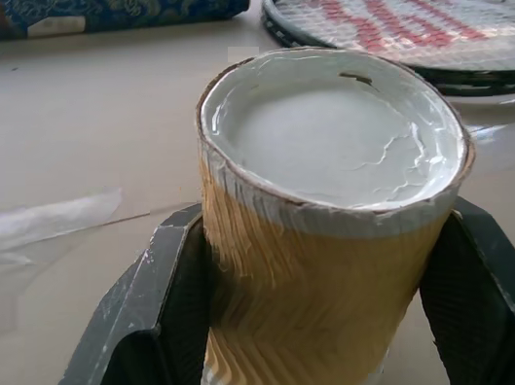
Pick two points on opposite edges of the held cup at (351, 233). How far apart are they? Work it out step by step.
Physical size ≈ 4.5 cm
Edges: (204, 233), (438, 233)
Apparent size = 438 - 204 = 234 px
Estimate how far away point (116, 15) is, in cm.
30.1
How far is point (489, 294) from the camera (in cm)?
6.3
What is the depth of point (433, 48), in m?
0.31
